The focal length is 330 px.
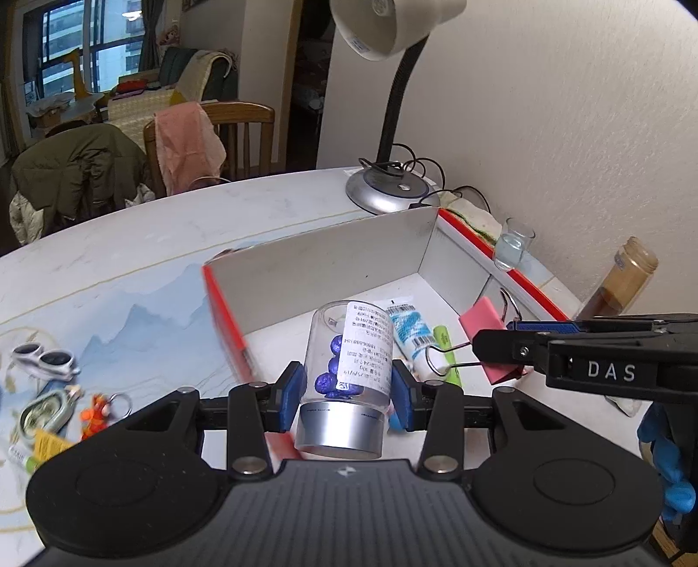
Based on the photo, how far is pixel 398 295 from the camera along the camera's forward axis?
0.421m

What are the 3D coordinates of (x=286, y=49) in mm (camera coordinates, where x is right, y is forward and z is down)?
(-376, 1638, -1529)

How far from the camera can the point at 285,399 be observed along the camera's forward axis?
10.9cm

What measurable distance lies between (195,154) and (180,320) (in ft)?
2.797

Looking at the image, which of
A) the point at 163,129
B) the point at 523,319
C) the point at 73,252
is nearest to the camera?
the point at 523,319

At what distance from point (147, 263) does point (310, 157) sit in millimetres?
2383

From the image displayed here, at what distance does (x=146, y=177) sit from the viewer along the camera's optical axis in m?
0.967

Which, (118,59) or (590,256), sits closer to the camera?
(590,256)

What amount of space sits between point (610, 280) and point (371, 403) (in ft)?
1.383

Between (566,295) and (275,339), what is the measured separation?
50.0 cm

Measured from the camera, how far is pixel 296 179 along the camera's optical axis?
61.5 centimetres

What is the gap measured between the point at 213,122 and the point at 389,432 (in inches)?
43.13

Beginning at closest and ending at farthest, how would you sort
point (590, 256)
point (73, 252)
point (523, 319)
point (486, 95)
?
point (523, 319) < point (73, 252) < point (590, 256) < point (486, 95)

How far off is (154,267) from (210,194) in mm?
202

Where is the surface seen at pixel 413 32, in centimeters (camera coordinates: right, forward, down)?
(7.8, 28.1, -29.5)

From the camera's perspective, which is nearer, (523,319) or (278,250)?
(278,250)

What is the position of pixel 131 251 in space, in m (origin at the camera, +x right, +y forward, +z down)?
(-0.318, 0.409, -0.059)

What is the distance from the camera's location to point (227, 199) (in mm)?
534

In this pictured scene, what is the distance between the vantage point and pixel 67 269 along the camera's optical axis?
0.361 m

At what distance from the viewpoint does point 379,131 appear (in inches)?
34.81

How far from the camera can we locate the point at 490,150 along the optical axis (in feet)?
2.054

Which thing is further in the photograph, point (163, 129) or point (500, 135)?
point (163, 129)

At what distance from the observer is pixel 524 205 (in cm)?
60.4
